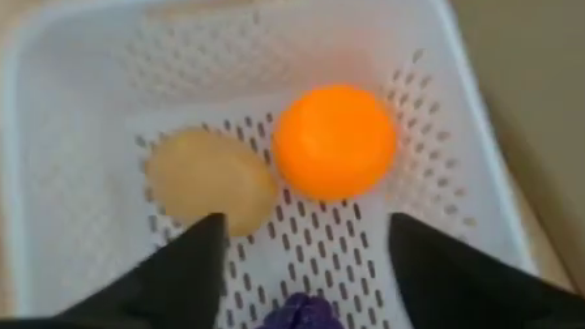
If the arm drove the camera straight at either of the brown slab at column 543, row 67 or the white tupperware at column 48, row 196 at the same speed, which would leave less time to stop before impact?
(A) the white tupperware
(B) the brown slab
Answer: A
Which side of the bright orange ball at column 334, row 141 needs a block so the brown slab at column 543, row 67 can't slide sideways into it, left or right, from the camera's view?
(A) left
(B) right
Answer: B
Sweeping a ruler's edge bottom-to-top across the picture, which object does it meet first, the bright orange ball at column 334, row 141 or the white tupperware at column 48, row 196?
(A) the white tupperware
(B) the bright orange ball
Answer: A
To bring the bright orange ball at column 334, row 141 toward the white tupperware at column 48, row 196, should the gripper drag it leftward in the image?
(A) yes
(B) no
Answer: A
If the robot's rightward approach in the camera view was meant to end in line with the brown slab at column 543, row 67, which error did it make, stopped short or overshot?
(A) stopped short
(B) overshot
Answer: A
